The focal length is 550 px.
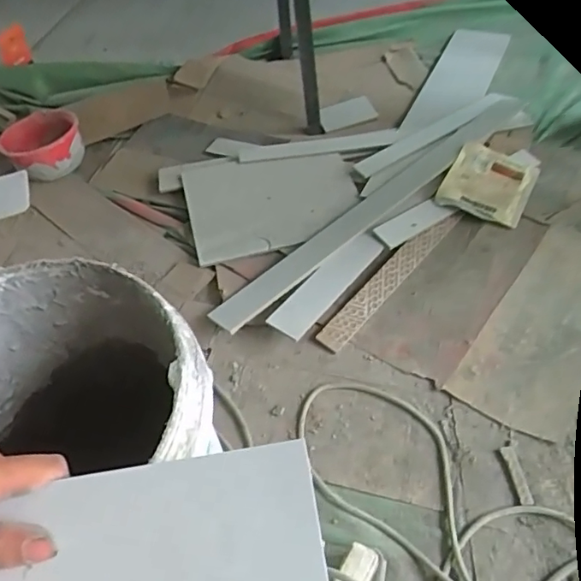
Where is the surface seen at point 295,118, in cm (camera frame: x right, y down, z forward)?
(1.2, -41.6, 133.4)

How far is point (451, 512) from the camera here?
2.257 ft

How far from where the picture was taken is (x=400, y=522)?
0.690 m

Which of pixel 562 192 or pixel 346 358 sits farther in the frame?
pixel 562 192

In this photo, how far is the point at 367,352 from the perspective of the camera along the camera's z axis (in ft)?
2.813

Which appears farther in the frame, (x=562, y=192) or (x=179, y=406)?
(x=562, y=192)

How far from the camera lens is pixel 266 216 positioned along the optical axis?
1059 mm

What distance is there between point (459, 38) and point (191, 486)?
154.4 centimetres

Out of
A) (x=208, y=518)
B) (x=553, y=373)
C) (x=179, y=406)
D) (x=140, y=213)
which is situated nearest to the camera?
(x=208, y=518)

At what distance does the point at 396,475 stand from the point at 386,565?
116mm

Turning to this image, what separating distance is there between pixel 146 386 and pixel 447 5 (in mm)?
1419

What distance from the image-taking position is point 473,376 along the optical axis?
0.810 m

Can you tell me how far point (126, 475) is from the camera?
371mm

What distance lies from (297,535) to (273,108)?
115.9cm

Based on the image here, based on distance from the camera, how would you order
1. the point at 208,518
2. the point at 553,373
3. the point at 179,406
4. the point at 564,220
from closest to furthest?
1. the point at 208,518
2. the point at 179,406
3. the point at 553,373
4. the point at 564,220

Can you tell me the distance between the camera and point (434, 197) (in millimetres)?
1040

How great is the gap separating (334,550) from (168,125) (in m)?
1.005

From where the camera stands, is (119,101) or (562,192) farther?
(119,101)

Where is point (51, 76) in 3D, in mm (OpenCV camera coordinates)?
(-645, -578, 1486)

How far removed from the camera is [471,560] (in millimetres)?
655

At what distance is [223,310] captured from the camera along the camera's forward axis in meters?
0.903

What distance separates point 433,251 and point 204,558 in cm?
75.4

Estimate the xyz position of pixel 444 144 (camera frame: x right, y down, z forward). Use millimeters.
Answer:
(333, -316, 1194)
